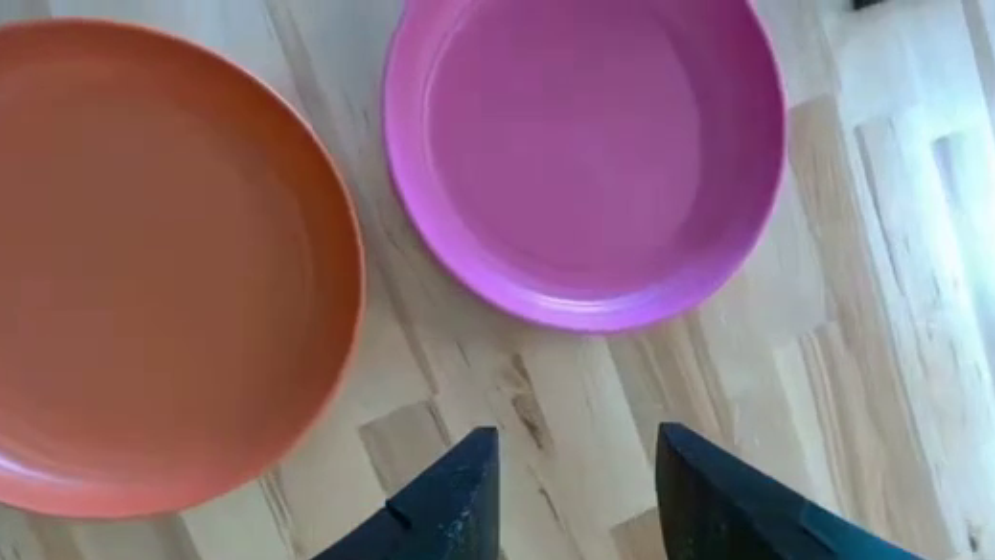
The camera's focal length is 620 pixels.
Once the photo is flipped top to bottom, which side of the frame holds the orange plate at (100,259), left or right?
Answer:
Left.
Pulling the orange plate at (100,259) to centre it in the picture: is the trailing edge its right or left side?
Answer:
Left.
